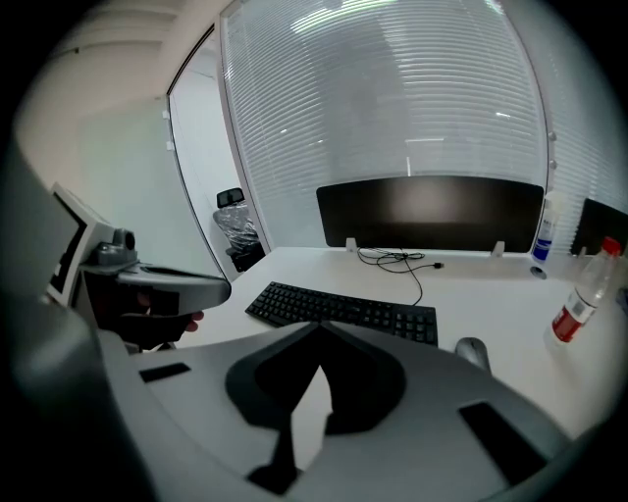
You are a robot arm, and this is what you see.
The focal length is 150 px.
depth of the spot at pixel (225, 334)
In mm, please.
314

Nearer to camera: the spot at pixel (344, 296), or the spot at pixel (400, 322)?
spot at pixel (400, 322)

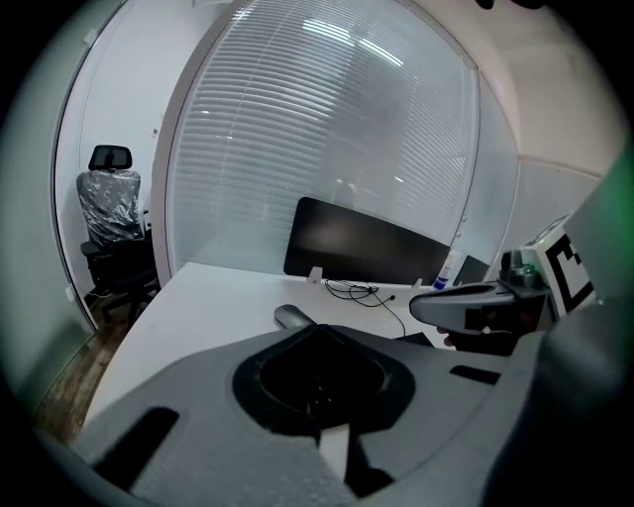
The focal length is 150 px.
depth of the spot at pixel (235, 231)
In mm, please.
394

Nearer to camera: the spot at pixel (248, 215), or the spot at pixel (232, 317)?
spot at pixel (232, 317)

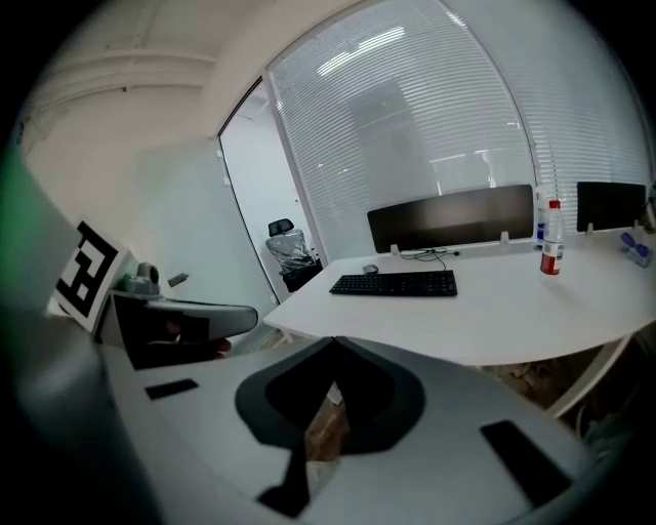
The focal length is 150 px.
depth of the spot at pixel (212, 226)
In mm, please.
1249

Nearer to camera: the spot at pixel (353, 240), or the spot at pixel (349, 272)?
spot at pixel (349, 272)

